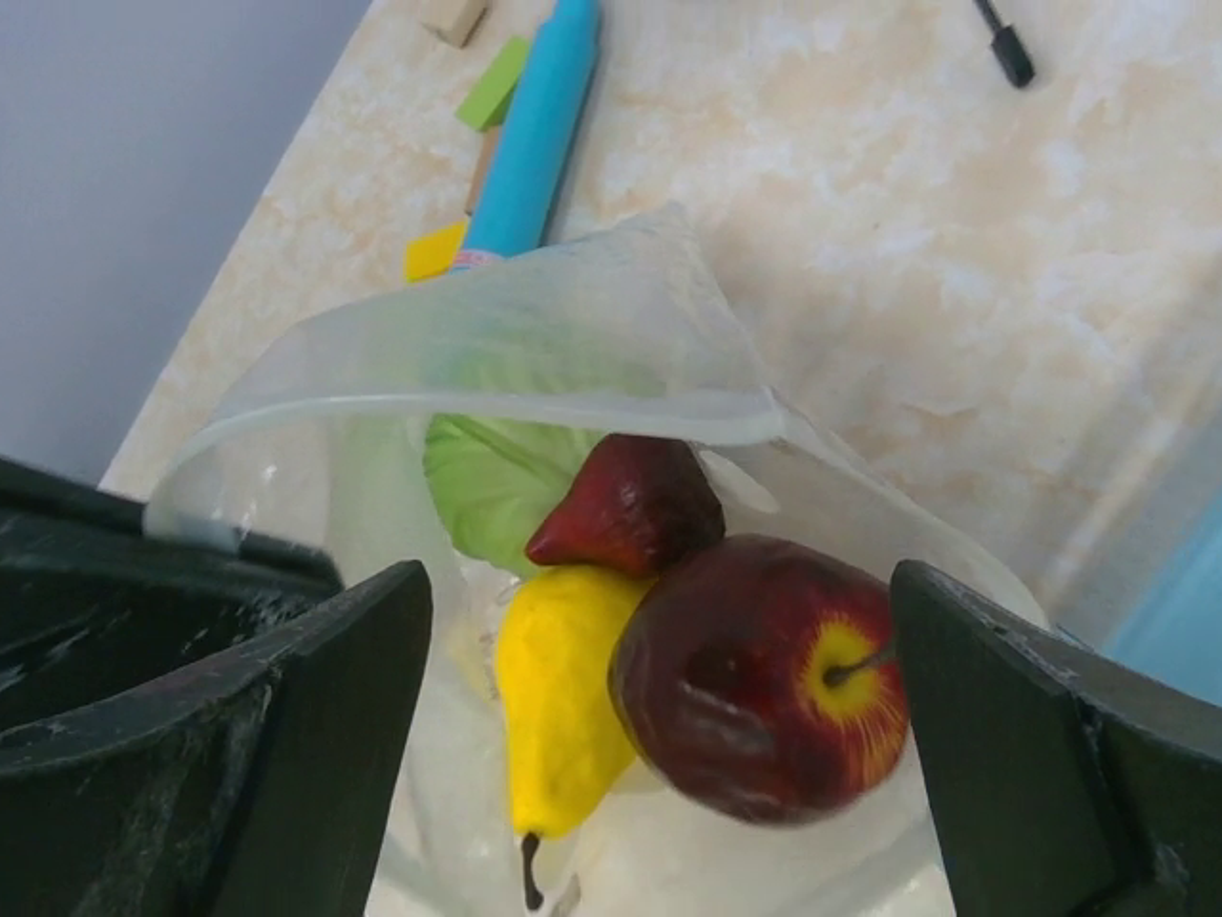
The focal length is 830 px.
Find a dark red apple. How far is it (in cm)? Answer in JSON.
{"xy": [757, 692], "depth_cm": 18.8}
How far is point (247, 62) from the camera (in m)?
0.55
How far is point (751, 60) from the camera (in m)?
0.39
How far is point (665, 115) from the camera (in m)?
0.40
